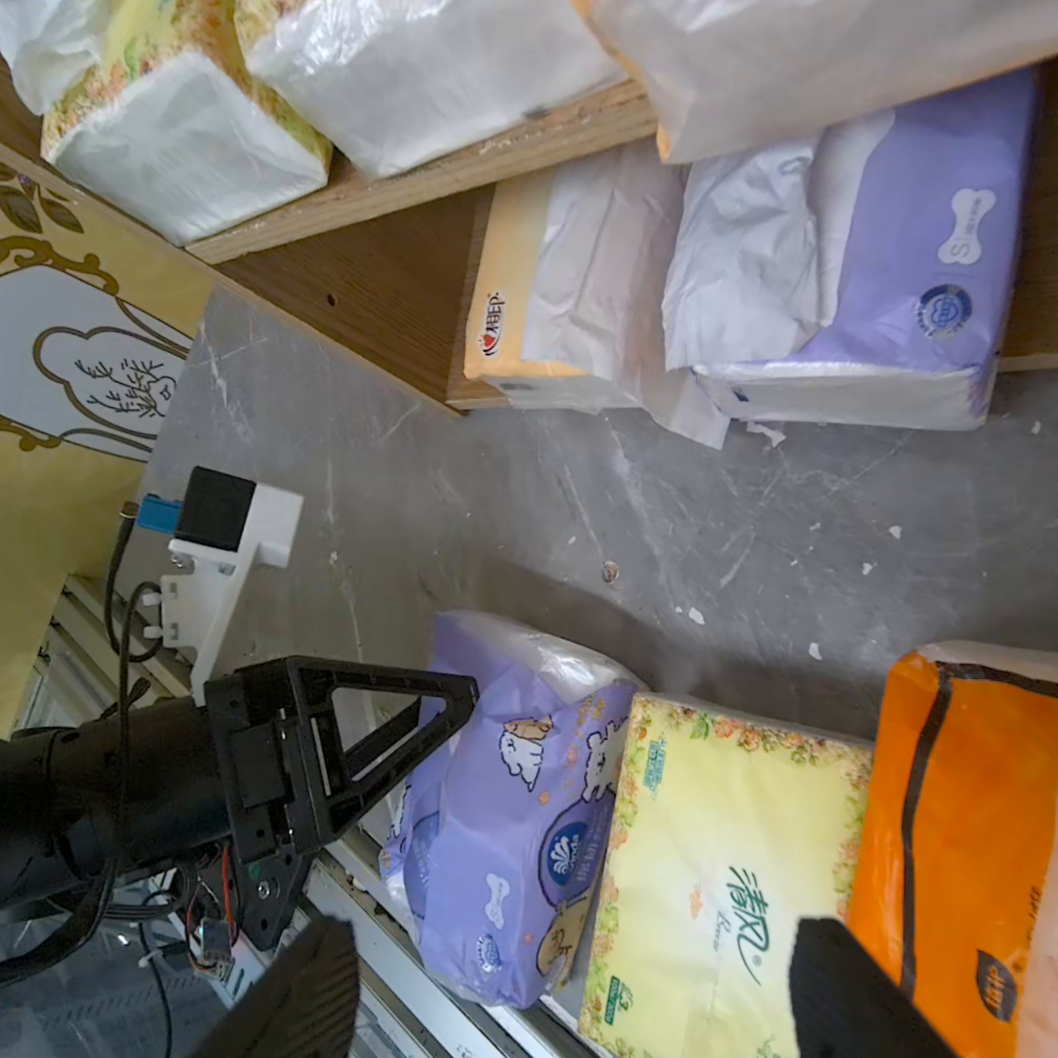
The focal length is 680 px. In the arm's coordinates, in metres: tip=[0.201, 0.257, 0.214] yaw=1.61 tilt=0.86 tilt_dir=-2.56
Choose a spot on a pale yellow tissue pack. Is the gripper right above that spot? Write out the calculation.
Pale yellow tissue pack: at (738, 792)
Spot straight below the gripper: (808, 839)
Error right in the picture ≈ -0.024 m
Error up in the picture ≈ 0.013 m
Picture right, in the arm's axes = (cos(yaw), sin(yaw)) = (cos(1.61), sin(1.61)) = (-0.039, 0.999)
Picture up, in the arm's axes = (-sin(yaw), cos(yaw)) = (-0.999, -0.039)
Move = error right × picture right + error up × picture up = -0.024 × (-0.039, 0.999) + 0.013 × (-0.999, -0.039) = (-0.012, -0.024) m
Goal = tip + move = (0.201, 0.257) + (-0.012, -0.024) = (0.189, 0.233) m
Distance to move = √((-0.012)² + (-0.024)²) = 0.027 m
Lined up (within 0.02 m)? 0.027 ≥ 0.02, so no
